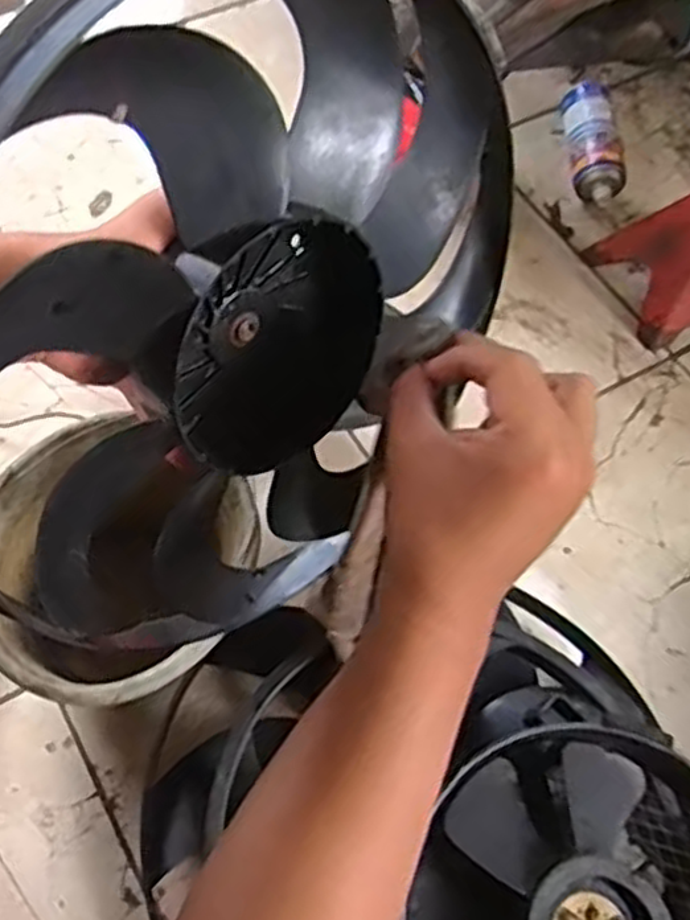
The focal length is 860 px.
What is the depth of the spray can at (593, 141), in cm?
113.6
